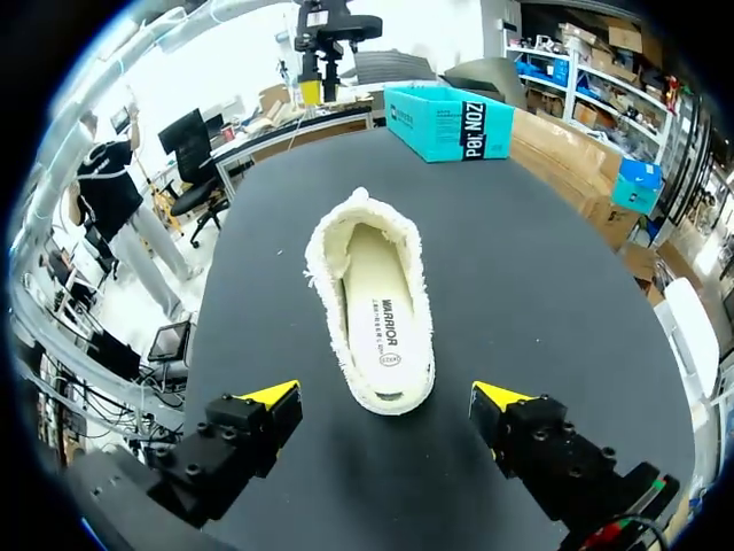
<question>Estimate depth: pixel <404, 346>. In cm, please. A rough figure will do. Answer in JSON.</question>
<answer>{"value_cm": 20}</answer>
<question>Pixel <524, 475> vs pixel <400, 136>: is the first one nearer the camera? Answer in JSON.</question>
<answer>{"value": true}</answer>
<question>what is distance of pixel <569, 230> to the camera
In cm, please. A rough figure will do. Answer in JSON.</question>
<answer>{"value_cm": 32}</answer>
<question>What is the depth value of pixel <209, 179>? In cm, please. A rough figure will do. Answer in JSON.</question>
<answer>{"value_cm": 152}</answer>
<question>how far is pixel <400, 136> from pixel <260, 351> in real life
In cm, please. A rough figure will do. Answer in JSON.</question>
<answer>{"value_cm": 61}</answer>
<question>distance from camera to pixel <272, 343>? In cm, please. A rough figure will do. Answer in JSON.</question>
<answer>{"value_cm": 25}</answer>
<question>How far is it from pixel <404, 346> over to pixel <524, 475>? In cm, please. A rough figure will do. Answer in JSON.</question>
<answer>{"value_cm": 16}</answer>
